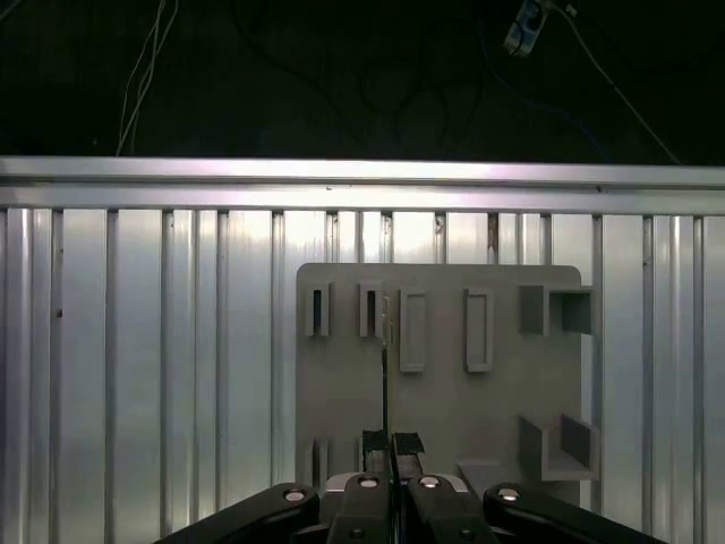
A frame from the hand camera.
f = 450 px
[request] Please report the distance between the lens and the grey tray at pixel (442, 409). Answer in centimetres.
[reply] about 32.2 cm
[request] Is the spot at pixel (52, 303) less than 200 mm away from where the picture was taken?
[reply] no
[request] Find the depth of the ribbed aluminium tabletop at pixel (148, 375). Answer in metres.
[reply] about 0.323 m
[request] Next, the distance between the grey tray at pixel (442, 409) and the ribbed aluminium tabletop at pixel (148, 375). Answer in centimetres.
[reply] about 21.3 cm
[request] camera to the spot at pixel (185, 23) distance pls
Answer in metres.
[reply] about 1.159 m
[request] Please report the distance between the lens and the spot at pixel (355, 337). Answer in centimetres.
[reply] about 32.1 cm
